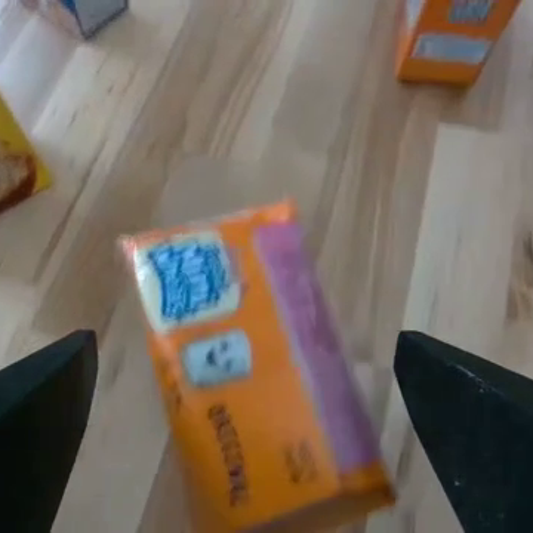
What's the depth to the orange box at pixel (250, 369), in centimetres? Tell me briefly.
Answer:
Close to 9.5cm.
